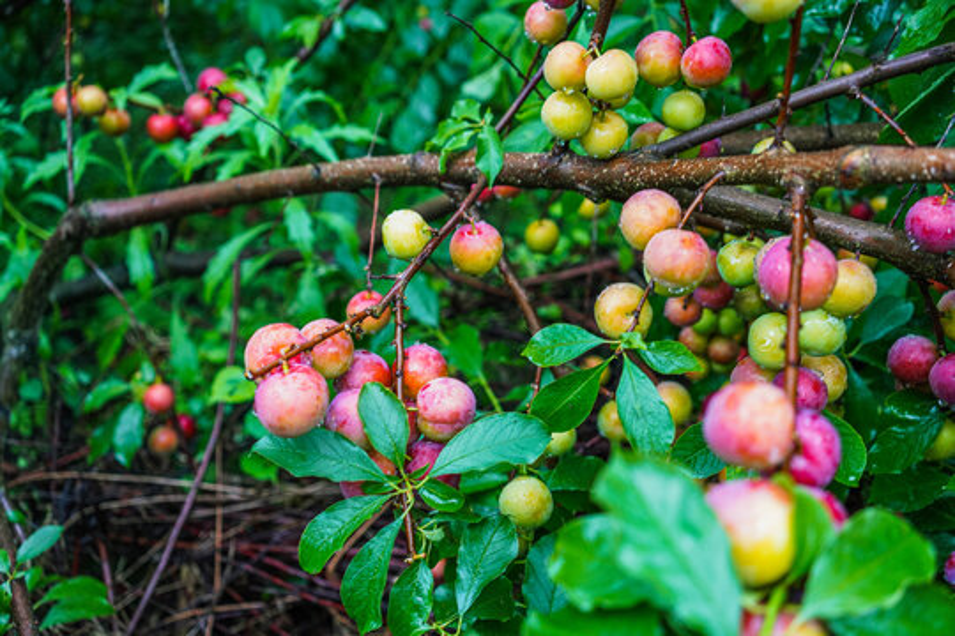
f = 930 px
the thick tree branch @ (809, 96) physical width (m): 0.008
width (the serrated leaf @ (867, 567)) (m): 0.030
the green unripe plum @ (768, 341) long side (m): 0.026
the green unripe plum @ (768, 341) range from camera (m): 0.435
